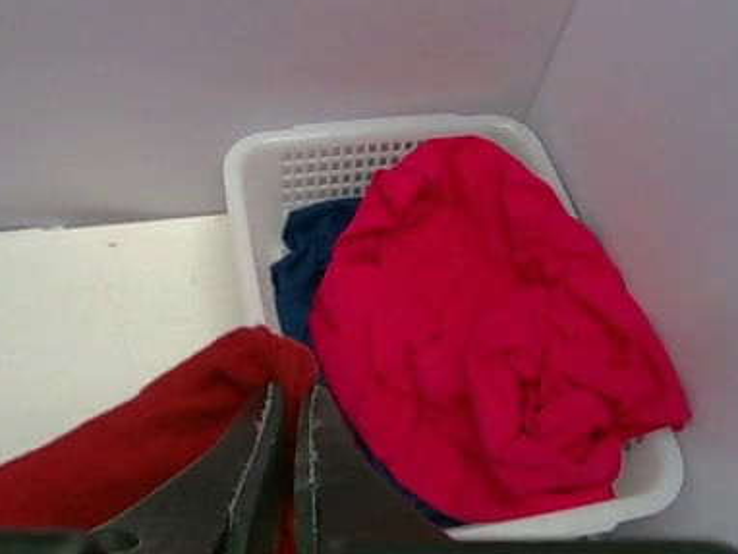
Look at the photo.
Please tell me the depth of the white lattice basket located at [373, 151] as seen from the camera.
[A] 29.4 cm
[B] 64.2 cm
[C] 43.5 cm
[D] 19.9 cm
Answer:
B
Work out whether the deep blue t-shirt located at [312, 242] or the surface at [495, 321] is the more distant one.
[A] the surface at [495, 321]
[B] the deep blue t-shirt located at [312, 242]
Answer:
B
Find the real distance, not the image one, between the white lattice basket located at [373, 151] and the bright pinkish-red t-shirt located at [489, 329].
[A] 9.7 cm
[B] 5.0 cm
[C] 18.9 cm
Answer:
C
